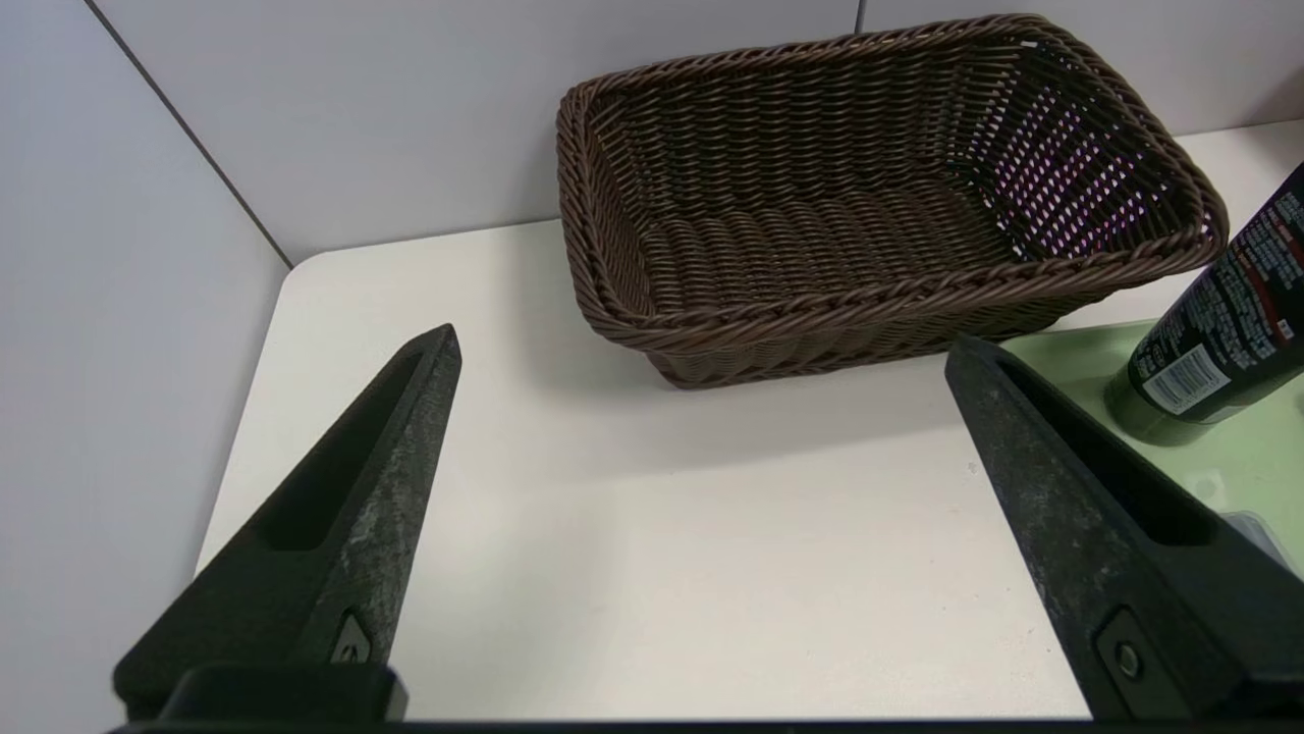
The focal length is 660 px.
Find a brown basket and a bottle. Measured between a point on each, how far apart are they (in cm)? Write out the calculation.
Brown basket: at (849, 197), depth ≈ 44.2 cm
Bottle: at (1219, 353), depth ≈ 27.6 cm
Gap across the image ≈ 15.1 cm
Depth gap = 44.2 − 27.6 = 16.6 cm
Straight-line distance = √(gap across the image² + depth gap²) = √(15.1² + 16.6²) = 22.4 cm
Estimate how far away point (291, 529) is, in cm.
7.5
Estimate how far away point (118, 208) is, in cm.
33.4
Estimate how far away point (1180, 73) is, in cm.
42.7
